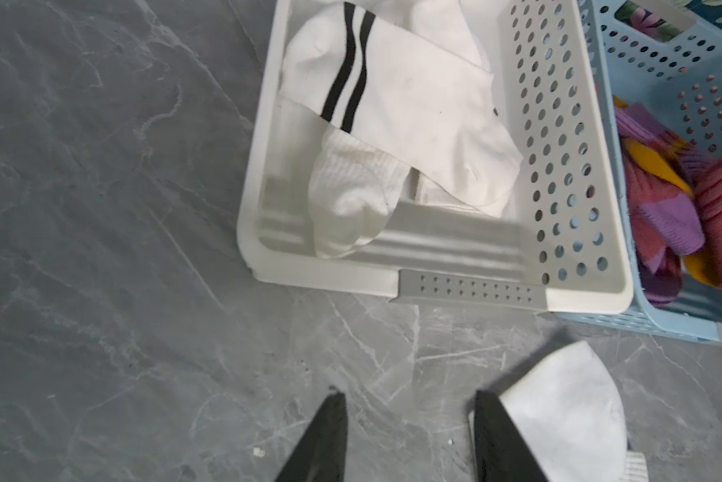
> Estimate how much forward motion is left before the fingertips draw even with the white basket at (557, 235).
16.8 centimeters more.
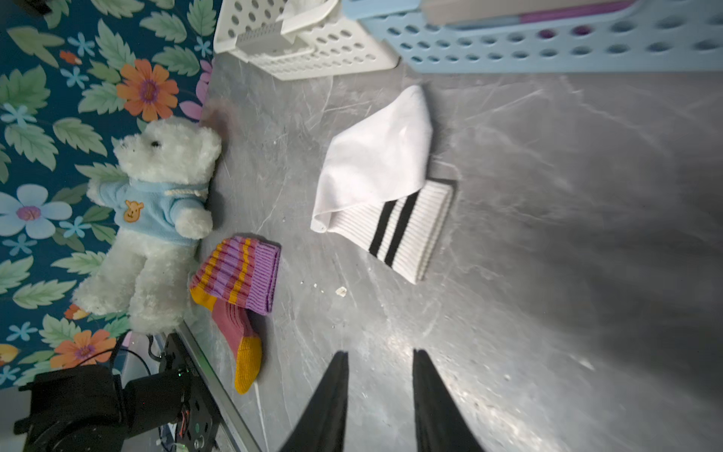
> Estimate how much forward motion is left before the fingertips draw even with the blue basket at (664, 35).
6.8 centimeters more.
